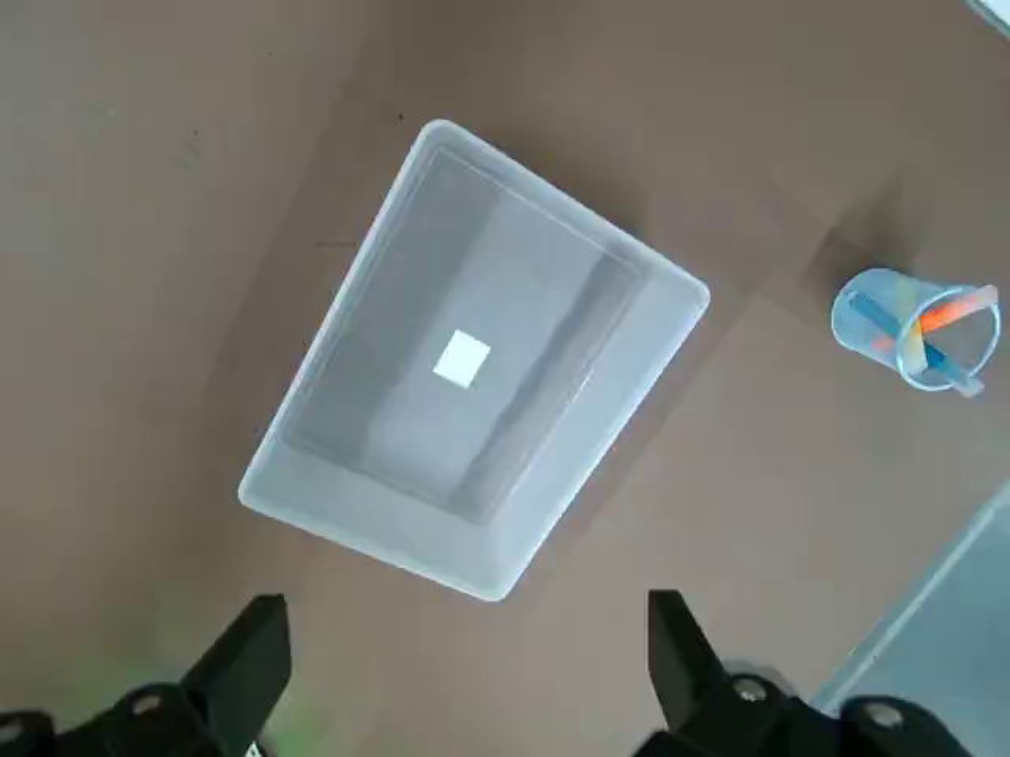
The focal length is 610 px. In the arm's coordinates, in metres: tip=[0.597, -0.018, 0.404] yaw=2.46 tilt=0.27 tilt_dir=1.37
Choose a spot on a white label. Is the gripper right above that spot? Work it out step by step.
White label: pixel (464, 354)
Where the gripper would land: (440, 286)
Offset right in the picture: about 0.019 m
Offset up in the picture: about -0.063 m
Picture right, in the arm's axes = (cos(yaw), sin(yaw)) = (cos(2.46), sin(2.46)) = (-0.777, 0.630)
Picture up, in the arm's axes = (-sin(yaw), cos(yaw)) = (-0.630, -0.777)
Move = offset right * picture right + offset up * picture up = 0.019 * (-0.777, 0.630) + (-0.063) * (-0.630, -0.777) = (0.025, 0.061) m
Goal = tip + move = (0.597, -0.018) + (0.025, 0.061) = (0.622, 0.043) m
Length of the move = sqrt(0.025^2 + 0.061^2) = 0.066 m
Lined up (within 0.02 m)? 0.066 >= 0.02, so no
